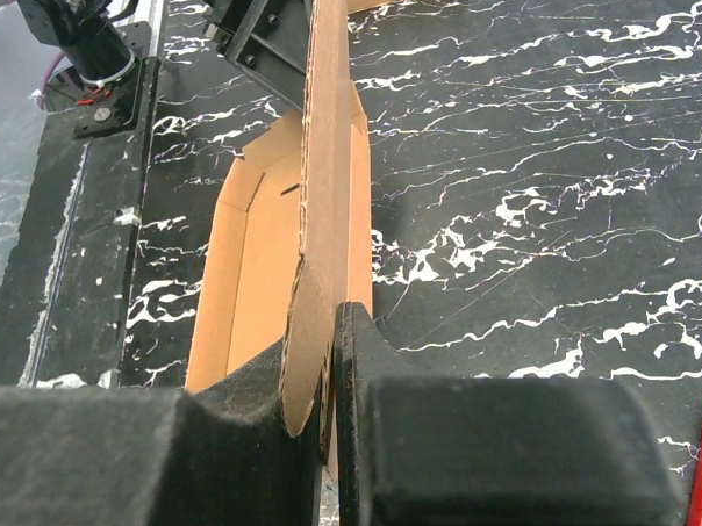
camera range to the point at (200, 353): 0.319 m
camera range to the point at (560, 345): 0.301 m
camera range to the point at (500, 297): 0.325 m
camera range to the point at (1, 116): 0.547 m
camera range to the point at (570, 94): 0.411 m
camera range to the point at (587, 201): 0.353 m
